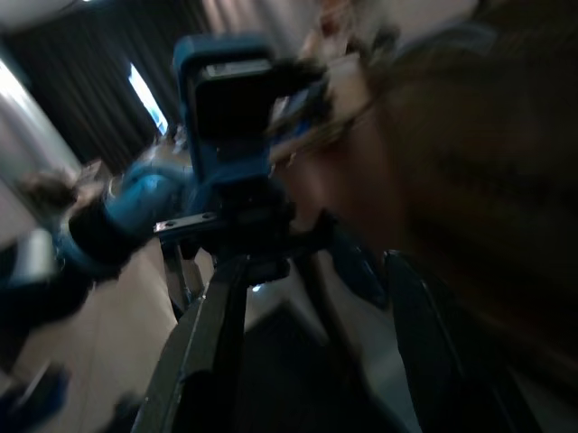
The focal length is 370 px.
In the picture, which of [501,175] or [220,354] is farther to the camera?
[501,175]

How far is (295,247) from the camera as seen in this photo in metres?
0.21

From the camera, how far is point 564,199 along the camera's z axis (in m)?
0.19

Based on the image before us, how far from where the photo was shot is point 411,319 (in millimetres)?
86

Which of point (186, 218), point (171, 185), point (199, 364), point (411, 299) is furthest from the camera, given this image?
point (171, 185)

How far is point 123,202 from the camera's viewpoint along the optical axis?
0.934 ft

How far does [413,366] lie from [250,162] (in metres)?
0.15

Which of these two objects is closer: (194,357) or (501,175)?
(194,357)

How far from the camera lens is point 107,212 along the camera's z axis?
0.945ft

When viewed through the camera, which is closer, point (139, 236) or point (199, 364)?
point (199, 364)

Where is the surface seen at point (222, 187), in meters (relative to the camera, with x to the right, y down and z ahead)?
(-0.039, -0.013, 0.213)

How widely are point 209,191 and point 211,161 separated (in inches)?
0.72

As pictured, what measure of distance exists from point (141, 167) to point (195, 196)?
92mm

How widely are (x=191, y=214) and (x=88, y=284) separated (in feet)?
0.54

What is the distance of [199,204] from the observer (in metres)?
0.22

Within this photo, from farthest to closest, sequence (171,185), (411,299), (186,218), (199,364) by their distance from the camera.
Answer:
(171,185)
(186,218)
(411,299)
(199,364)

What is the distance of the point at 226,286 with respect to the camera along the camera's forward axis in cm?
8.7

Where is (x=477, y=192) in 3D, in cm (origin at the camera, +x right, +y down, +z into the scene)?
(13.9, -1.2, 26.0)

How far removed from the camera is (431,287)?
0.274 ft

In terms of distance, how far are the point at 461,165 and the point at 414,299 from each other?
208 mm

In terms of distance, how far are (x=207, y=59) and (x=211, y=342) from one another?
143 mm

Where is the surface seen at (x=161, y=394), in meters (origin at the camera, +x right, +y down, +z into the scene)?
(-0.022, 0.033, 0.063)

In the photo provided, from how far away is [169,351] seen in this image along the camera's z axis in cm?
7.1
